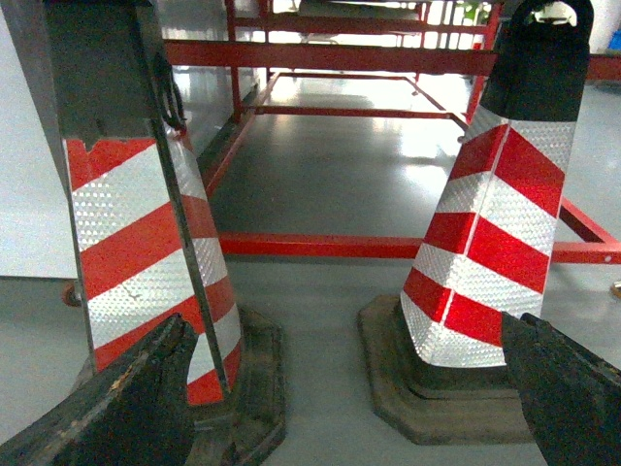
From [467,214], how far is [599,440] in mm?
525

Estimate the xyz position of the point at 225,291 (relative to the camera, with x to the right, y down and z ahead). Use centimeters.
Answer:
(-15.1, 8.0, 62.6)

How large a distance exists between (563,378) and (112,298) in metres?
0.506

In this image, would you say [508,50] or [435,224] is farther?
[435,224]

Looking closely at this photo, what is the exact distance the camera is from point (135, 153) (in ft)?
1.375

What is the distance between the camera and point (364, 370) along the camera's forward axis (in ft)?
2.475

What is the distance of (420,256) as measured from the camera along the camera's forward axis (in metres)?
0.724

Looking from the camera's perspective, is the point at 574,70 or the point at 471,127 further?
the point at 471,127

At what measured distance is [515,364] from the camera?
0.100 m

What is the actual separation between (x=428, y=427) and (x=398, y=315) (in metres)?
0.232

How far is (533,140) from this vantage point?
533 millimetres

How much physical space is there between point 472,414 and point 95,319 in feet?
1.926

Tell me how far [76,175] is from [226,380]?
0.346 metres

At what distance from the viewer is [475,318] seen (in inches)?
24.39

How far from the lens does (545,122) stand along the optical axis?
534 millimetres

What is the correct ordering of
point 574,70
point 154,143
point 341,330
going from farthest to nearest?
point 341,330 → point 574,70 → point 154,143

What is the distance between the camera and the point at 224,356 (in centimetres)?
58.5

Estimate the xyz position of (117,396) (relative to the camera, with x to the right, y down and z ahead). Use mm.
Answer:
(-36, 28, 70)

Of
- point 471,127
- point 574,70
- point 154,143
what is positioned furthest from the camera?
point 471,127

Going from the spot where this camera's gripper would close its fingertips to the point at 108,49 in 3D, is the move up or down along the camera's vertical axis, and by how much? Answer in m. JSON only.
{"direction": "up", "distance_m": 0.205}

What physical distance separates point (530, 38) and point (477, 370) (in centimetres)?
50.0

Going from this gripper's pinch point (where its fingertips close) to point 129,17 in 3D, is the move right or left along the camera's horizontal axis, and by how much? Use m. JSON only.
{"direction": "left", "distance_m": 0.190}

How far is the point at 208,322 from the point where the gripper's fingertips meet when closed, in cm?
46.0

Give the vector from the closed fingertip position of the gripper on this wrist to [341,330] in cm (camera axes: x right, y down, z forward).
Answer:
(3.6, 16.9, 74.3)

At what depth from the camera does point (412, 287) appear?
0.741m

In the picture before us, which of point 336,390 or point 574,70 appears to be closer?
point 574,70

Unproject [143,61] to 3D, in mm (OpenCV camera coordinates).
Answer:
(-174, -177, 384)
